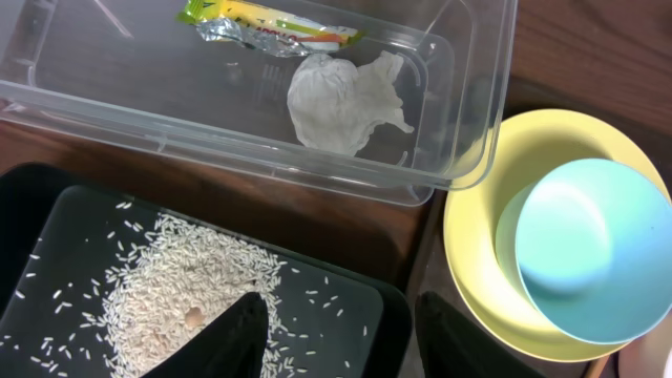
i need the depth for the bowl @ (584, 237)
Somewhere near 10.7 inches.
i need the depth for the black tray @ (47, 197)
Somewhere near 9.3 inches.
Should the TCP slide left or right to align with the black tray?
Left, judging by the image.
Looking at the image, how far left or right of the fingertips is the bowl @ (584, 237)?
Best guess: 7.8 inches to the right.
